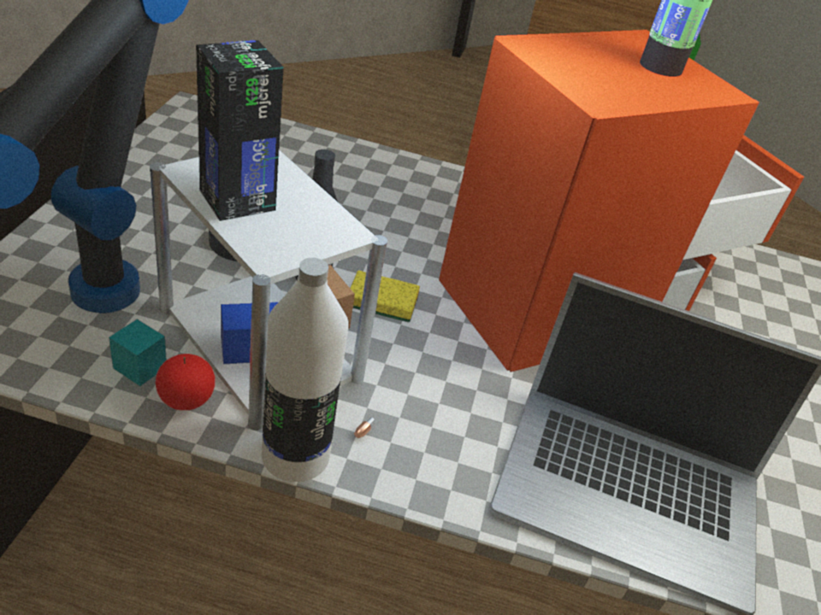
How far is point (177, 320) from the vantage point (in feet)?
3.75

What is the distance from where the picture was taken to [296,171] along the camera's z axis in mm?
1048

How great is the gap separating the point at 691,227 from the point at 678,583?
50.8 centimetres

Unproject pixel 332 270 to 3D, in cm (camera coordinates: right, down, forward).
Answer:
(-12.0, -5.7, 118.4)

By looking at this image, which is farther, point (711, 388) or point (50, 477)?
point (50, 477)

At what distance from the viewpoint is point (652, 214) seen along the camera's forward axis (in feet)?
3.54

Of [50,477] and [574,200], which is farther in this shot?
[50,477]

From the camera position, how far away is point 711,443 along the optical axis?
107.6cm

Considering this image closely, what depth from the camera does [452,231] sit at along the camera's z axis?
1.25 m

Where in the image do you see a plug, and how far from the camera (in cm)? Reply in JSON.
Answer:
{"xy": [363, 428], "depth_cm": 103.1}

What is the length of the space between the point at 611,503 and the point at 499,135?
521mm

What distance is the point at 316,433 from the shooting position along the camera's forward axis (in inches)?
36.10

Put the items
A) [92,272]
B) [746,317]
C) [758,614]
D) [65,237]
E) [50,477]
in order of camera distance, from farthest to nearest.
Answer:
1. [50,477]
2. [746,317]
3. [65,237]
4. [92,272]
5. [758,614]

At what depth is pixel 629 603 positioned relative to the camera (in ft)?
6.01

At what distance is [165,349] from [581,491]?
23.22 inches

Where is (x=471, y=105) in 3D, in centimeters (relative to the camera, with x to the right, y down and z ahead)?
(29.6, -97.8, 373.3)

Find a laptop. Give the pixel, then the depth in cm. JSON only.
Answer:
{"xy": [652, 440], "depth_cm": 110.2}

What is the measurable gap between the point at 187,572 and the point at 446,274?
0.95 metres

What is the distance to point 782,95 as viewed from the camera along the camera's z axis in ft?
11.45
